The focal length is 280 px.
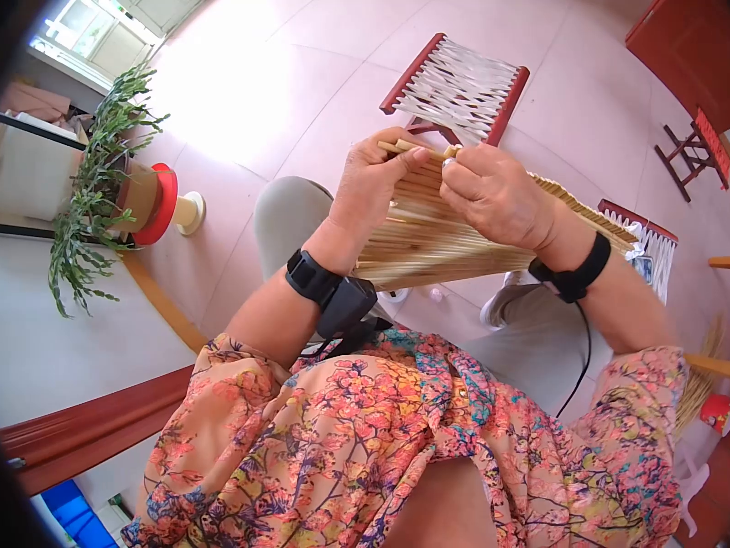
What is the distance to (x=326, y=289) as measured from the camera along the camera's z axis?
0.887 feet

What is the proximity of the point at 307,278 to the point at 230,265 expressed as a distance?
0.822 m

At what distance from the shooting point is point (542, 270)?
266 mm

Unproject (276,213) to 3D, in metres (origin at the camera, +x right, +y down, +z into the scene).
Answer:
(-0.136, -0.090, 0.408)

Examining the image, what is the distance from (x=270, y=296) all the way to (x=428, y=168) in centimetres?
20.1

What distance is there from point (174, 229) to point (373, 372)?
1.107 m

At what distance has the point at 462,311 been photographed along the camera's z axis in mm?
790

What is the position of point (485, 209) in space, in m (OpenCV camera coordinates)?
(0.096, -0.051, 0.205)

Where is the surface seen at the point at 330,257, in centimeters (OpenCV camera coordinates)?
(-3.3, -1.5, 26.6)

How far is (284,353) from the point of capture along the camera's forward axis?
0.926ft

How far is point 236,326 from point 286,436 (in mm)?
145

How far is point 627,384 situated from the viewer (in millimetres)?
158

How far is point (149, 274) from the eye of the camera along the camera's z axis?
984 mm

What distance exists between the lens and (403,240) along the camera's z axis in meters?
0.404

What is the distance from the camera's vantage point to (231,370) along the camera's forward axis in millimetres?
233

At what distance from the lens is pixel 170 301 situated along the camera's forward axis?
0.940 meters

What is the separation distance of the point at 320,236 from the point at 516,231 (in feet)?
0.598
